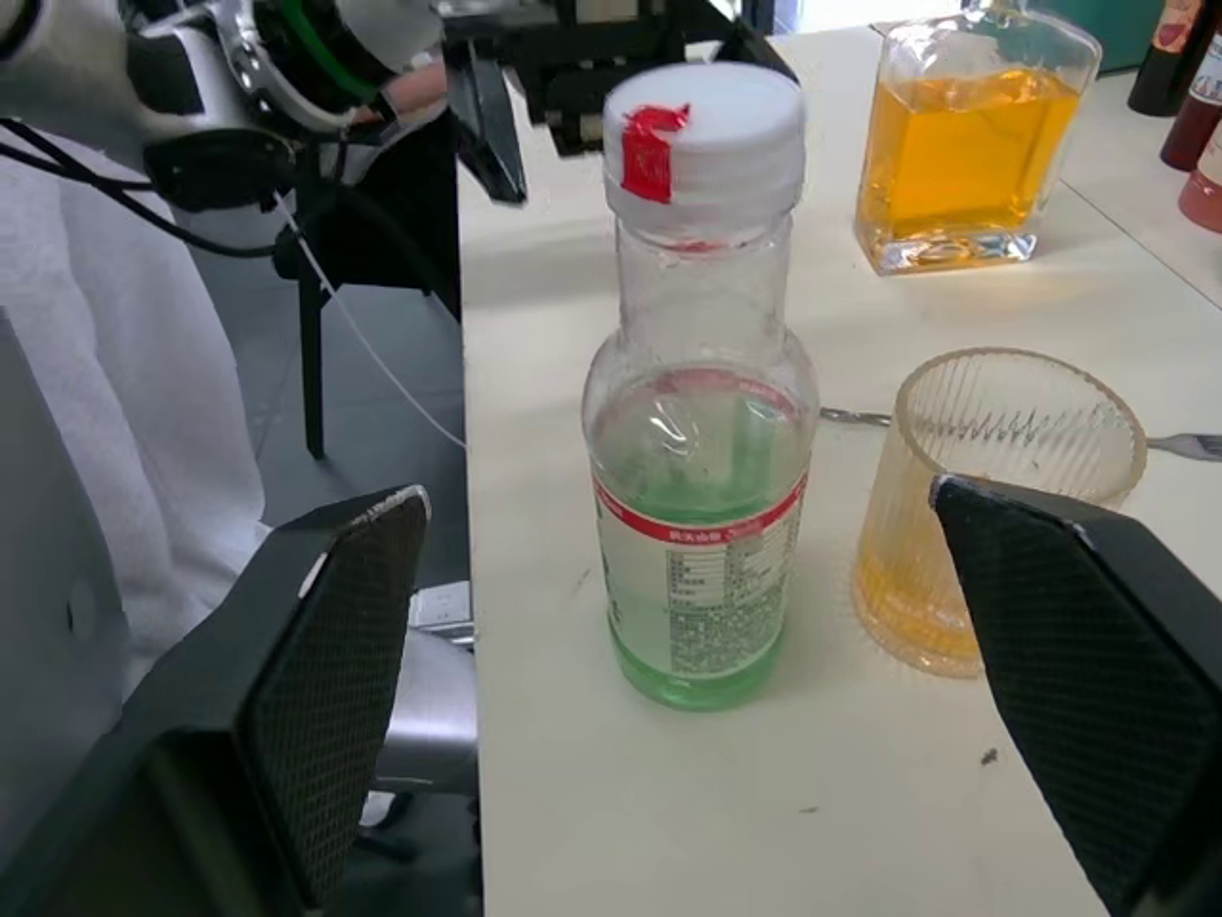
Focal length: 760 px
### If I'm setting the ribbed white cap located at (728, 170) down, will it need less room than the little yellow-orange liquid located at (961, 151)?
yes

### Which is more likely to get stuck when fed through a small hole, the ribbed white cap located at (728, 170) or the little yellow-orange liquid located at (961, 151)?
the little yellow-orange liquid

### Drawing a vertical line through the little yellow-orange liquid located at (961, 151), how many of the ribbed white cap located at (728, 170) and the little yellow-orange liquid located at (961, 151) lie strictly to its left in the picture: none or one?
one

### When painting this scene from back to front, would the ribbed white cap located at (728, 170) be painted before the little yellow-orange liquid located at (961, 151)?
no

### If the camera swivels sideways, in which direction, left or right, is the little yellow-orange liquid located at (961, 151) lost before it is ever centred?
left

